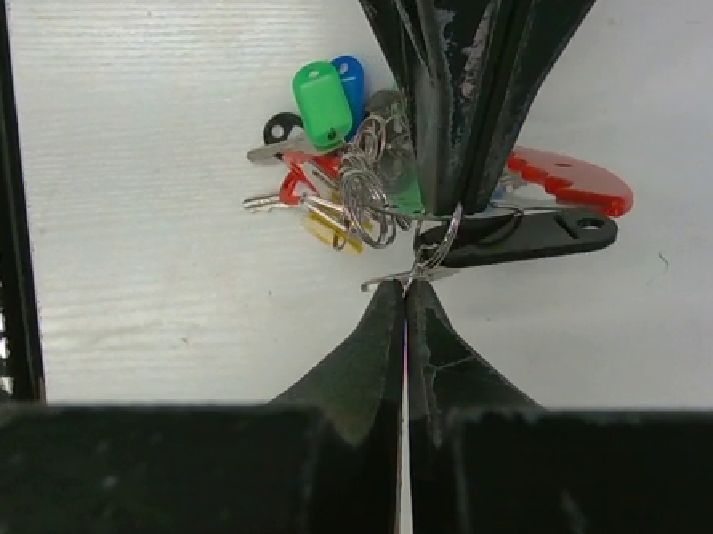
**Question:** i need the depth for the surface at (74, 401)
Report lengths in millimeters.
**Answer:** 307 mm from the camera.

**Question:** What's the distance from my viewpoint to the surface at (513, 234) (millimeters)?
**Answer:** Roughly 140 mm from the viewpoint.

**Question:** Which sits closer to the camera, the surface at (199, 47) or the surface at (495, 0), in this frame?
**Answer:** The surface at (495, 0) is in front.

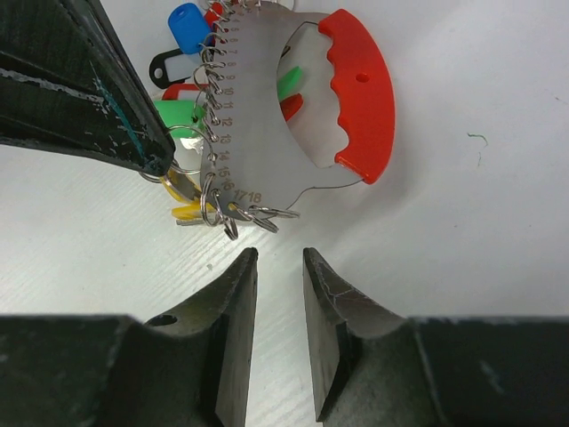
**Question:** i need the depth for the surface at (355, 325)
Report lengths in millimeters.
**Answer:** 71 mm from the camera.

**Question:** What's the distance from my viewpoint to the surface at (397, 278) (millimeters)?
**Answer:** Roughly 176 mm from the viewpoint.

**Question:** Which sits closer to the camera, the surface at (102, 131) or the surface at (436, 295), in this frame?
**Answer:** The surface at (102, 131) is in front.

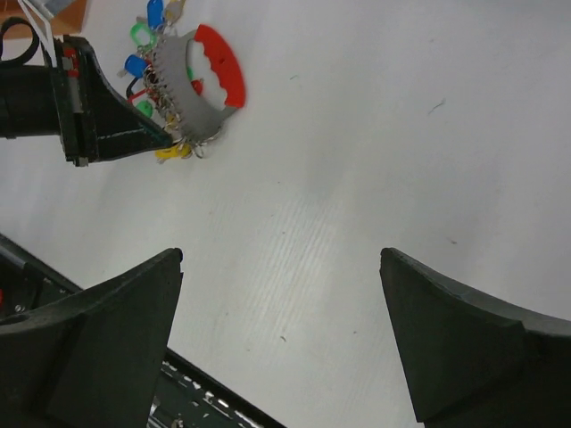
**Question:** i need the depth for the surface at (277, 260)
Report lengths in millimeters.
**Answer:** 325 mm from the camera.

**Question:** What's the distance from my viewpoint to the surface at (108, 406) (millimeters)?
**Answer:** Roughly 86 mm from the viewpoint.

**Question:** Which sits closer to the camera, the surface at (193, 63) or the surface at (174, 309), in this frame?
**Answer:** The surface at (174, 309) is in front.

